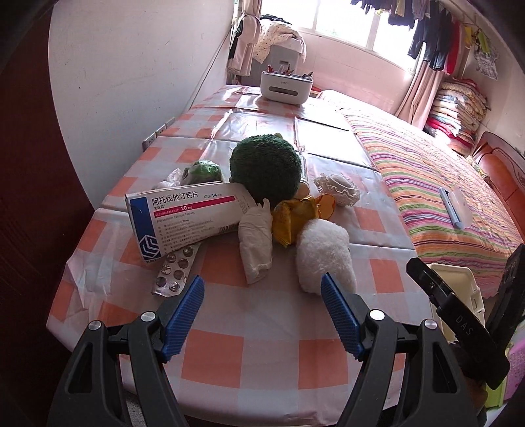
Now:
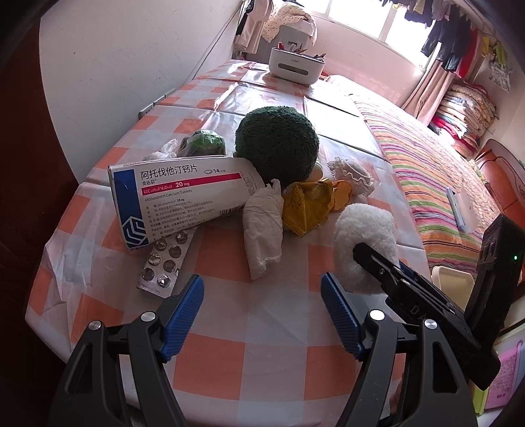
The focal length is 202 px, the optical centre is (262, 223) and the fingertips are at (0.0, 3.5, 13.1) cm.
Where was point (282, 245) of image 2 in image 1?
[273, 254]
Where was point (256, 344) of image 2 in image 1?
[253, 339]
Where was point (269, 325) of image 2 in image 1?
[264, 322]
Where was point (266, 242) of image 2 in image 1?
[258, 251]
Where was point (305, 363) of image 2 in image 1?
[298, 356]
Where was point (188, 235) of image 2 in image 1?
[193, 249]
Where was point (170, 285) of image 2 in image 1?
[179, 290]
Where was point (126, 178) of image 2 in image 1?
[140, 204]
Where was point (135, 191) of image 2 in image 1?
[148, 214]
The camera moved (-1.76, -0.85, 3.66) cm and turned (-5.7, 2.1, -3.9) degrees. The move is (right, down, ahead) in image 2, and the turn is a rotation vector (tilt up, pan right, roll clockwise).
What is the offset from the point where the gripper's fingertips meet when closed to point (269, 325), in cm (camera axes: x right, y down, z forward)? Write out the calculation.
Match in image 1: (264, 322)
Lens distortion: small
Without the rotation = (264, 322) rotated by (5.7, -2.1, 3.9) degrees = (251, 298)
Disparity in y = 298 - 325 = -27 px
Pixels from centre = 298 - 223 = 75 px
Depth = (focal length * move down - pixels from centre * move ahead) / disparity = (202 * (-0.85) - 75 * 3.66) / (-27) = (-171.7 - 274.5) / (-27) = -446.2 / (-27) = 16.5 cm
Right of the camera ≈ 0.6 cm
Down from the camera ≈ 9.2 cm
Offset = (right, down, depth) - fingertips = (0.6, 9.2, 16.5) - (0.0, 3.5, 13.1) = (0.6, 5.7, 3.4) cm
If I closed now, would that point be between the fingertips? no
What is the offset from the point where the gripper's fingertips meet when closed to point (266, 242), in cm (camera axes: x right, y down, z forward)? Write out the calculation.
Match in image 1: (258, 251)
Lens distortion: small
Without the rotation = (258, 251) rotated by (5.7, -2.1, 3.9) degrees = (249, 230)
Disparity in x = 249 - 266 = -17 px
Pixels from centre = 249 - 262 = -13 px
Depth = (focal length * move right - pixels from centre * move ahead) / disparity = (202 * (-1.76) - (-13) * 3.66) / (-17) = (-355.52 - (-47.58)) / (-17) = -307.94 / (-17) = 18.1 cm
Right of the camera = (x - centre x) * depth / focal length = (266 - 262) * 18.1 / 202 = 0.4 cm
Down from the camera = (y - centre y) * depth / focal length = (242 - 223) * 18.1 / 202 = 1.7 cm
Offset = (right, down, depth) - fingertips = (0.4, 1.7, 18.1) - (0.0, 3.5, 13.1) = (0.4, -1.8, 5.0) cm
If I closed now, would that point be between the fingertips? no
